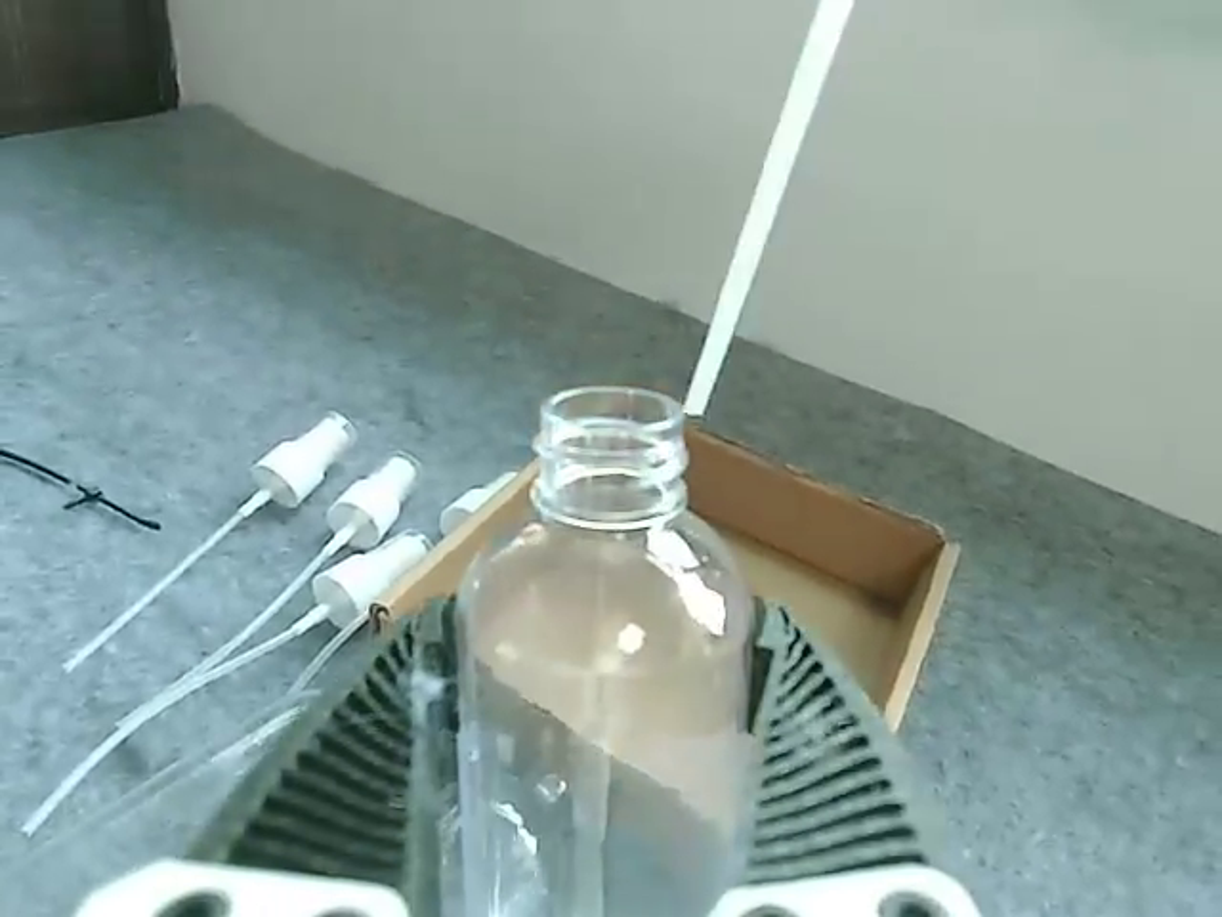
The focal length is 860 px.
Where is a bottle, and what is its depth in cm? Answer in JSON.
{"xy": [608, 749], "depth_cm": 10.4}
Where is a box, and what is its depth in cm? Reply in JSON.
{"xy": [860, 572], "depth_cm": 35.4}
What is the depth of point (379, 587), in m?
0.302
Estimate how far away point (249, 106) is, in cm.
65.1
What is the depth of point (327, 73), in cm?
59.6
